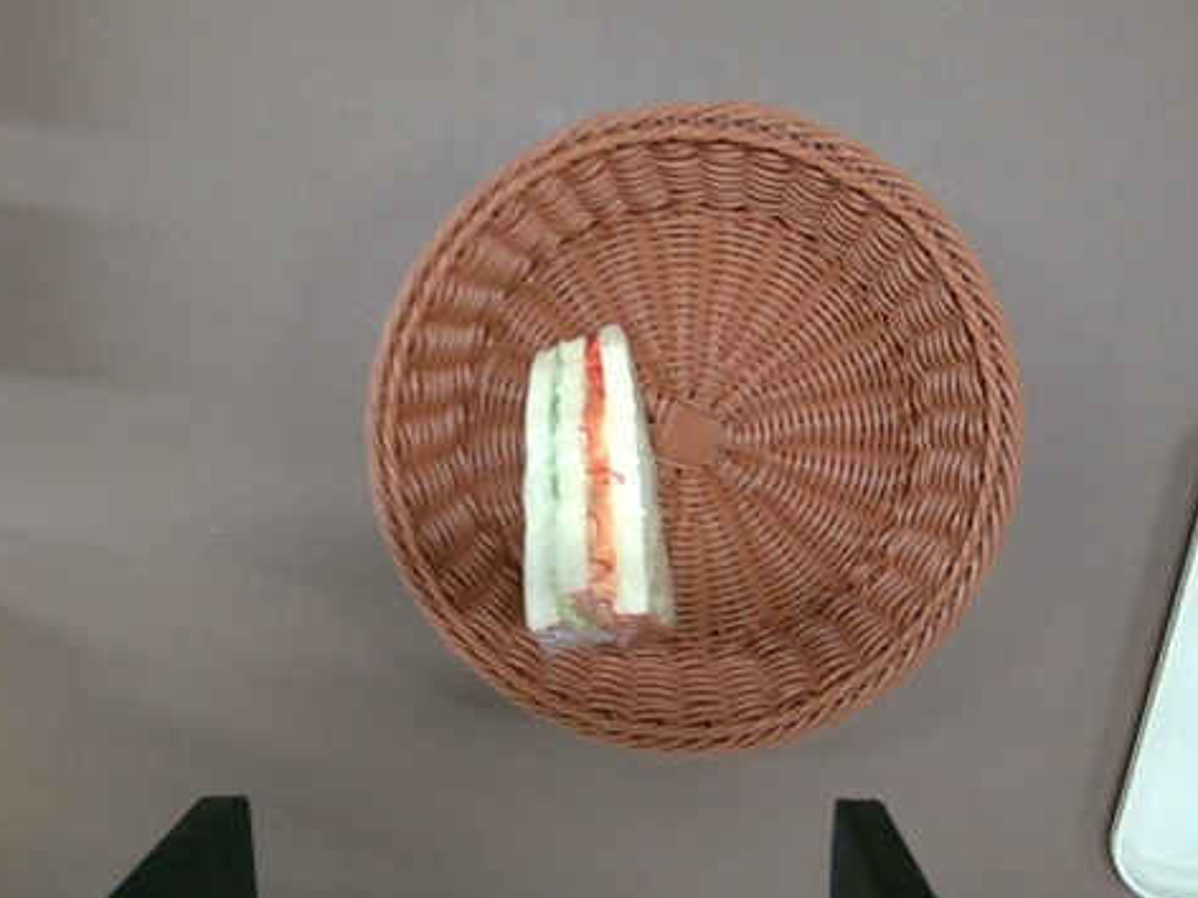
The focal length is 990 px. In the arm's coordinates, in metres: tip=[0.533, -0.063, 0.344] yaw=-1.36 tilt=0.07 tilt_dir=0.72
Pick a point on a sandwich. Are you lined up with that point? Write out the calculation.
Sandwich: pixel (595, 521)
Spot straight below the gripper: (607, 568)
Offset right in the image ≈ -0.005 m
Offset up in the image ≈ 0.018 m
Image right, in the arm's axes = (cos(yaw), sin(yaw)) = (cos(-1.36), sin(-1.36)) = (0.209, -0.978)
Image up, in the arm's axes = (-sin(yaw), cos(yaw)) = (0.978, 0.209)
Move = offset right * image right + offset up * image up = -0.005 * (0.209, -0.978) + 0.018 * (0.978, 0.209) = (0.017, 0.009) m
Target = tip + move = (0.533, -0.063) + (0.017, 0.009) = (0.550, -0.054) m
Length of the move = sqrt(0.017^2 + 0.009^2) = 0.019 m
Lined up (within 0.02 m)? 0.019 < 0.02, so yes
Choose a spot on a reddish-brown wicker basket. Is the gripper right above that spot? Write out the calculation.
Reddish-brown wicker basket: pixel (821, 384)
Spot straight below the gripper: (607, 568)
Offset right in the image ≈ 0.099 m
Offset up in the image ≈ 0.071 m
Image right, in the arm's axes = (cos(yaw), sin(yaw)) = (cos(-1.36), sin(-1.36)) = (0.209, -0.978)
Image up, in the arm's axes = (-sin(yaw), cos(yaw)) = (0.978, 0.209)
Move = offset right * image right + offset up * image up = 0.099 * (0.209, -0.978) + 0.071 * (0.978, 0.209) = (0.090, -0.082) m
Target = tip + move = (0.533, -0.063) + (0.090, -0.082) = (0.623, -0.145) m
Length of the move = sqrt(0.090^2 + (-0.082)^2) = 0.122 m
Lined up (within 0.02 m)? 0.122 >= 0.02, so no
